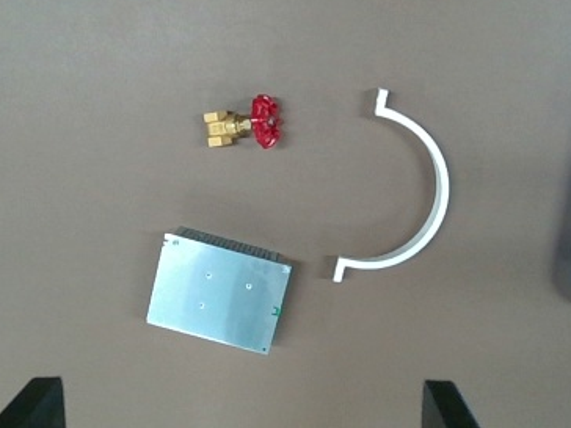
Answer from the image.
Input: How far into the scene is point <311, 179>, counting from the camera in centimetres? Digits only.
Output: 62.5
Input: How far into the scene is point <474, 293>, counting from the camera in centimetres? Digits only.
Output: 64.1
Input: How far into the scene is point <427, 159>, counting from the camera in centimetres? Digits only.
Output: 61.4
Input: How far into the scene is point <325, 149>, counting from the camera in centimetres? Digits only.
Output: 61.8
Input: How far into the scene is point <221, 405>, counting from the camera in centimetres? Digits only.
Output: 68.4
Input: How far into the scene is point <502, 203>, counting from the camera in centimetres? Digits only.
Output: 61.9
